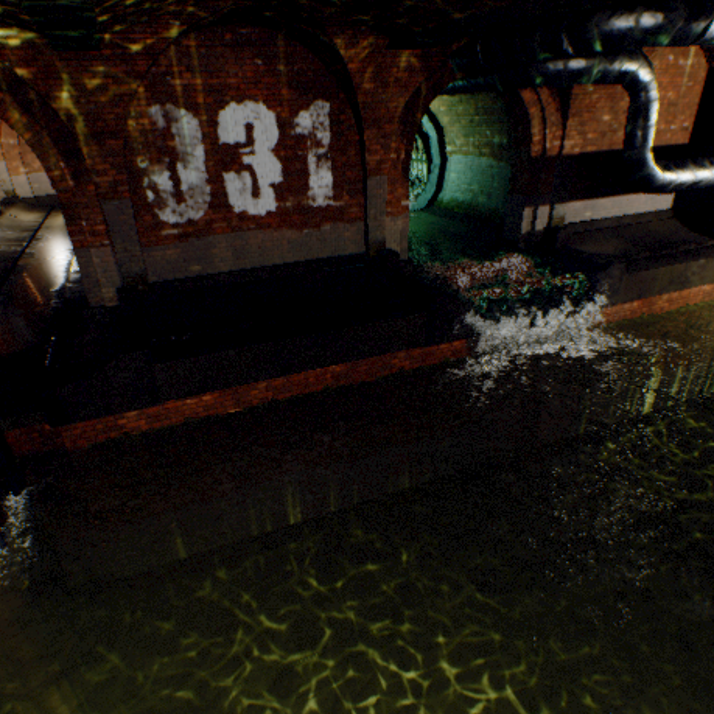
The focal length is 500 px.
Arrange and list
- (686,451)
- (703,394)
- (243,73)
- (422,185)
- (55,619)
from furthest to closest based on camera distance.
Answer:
(422,185), (703,394), (686,451), (243,73), (55,619)

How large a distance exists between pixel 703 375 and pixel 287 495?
488 inches

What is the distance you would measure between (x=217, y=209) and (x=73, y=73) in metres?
2.97

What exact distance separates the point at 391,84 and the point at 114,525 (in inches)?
373

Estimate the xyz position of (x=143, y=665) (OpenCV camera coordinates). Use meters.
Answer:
(-3.77, 5.44, 8.33)

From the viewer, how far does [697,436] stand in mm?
13954

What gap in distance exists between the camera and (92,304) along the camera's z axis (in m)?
9.33

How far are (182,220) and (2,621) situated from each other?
7.02 meters

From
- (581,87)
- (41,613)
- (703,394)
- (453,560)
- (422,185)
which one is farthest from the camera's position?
(422,185)

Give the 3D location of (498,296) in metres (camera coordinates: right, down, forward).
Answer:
(3.15, -1.33, 11.41)

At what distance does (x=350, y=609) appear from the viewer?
30.8 ft

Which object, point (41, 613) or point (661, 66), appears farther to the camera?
point (661, 66)

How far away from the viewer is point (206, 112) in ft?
29.3

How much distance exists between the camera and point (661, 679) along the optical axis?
847 cm

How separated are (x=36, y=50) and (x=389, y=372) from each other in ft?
24.1

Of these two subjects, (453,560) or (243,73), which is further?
(453,560)

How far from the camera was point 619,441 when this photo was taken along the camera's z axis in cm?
1345

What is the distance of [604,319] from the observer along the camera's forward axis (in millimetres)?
11903

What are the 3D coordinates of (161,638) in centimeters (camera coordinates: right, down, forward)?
(-358, 514, 863)

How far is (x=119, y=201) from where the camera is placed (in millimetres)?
8661

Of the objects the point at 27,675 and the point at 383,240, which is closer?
the point at 27,675

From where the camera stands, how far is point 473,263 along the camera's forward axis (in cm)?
1344

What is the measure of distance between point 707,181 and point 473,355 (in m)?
6.06
